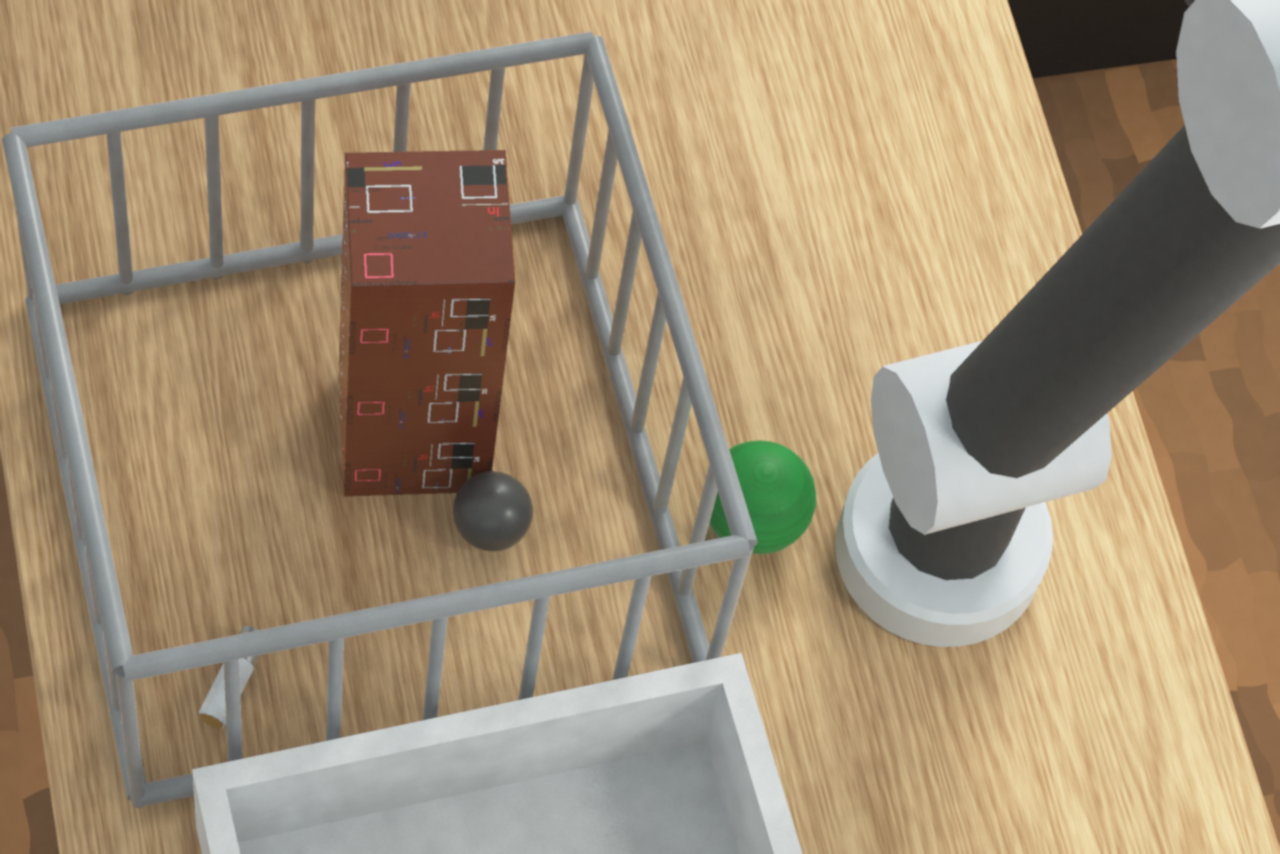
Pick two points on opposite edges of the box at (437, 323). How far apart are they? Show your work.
Actual size ≈ 7.7 cm
Endpoints: (340, 321), (509, 325)
Apparent size = √((509 − 340)² + (325 − 321)²) = 169 px
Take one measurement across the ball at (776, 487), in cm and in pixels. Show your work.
Actual size ≈ 5.3 cm
Endpoints: (766, 441), (789, 545)
Apparent size = √((789 − 766)² + (545 − 441)²) = 107 px
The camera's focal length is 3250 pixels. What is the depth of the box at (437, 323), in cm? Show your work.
Distance = focal length × actual size / apparent size = 3250 × 7.7 / 169 = 148.1 cm
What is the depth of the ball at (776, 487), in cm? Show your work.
Distance = focal length × actual size / apparent size = 3250 × 5.3 / 107 = 161.0 cm
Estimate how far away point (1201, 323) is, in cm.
125.9
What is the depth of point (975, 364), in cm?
143.0
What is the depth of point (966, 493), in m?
1.479
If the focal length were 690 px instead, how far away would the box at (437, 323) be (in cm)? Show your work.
Distance = focal length × actual size / apparent size = 690 × 7.7 / 169 = 31.4 cm
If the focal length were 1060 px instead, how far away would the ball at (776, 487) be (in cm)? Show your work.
Distance = focal length × actual size / apparent size = 1060 × 5.3 / 107 = 52.5 cm
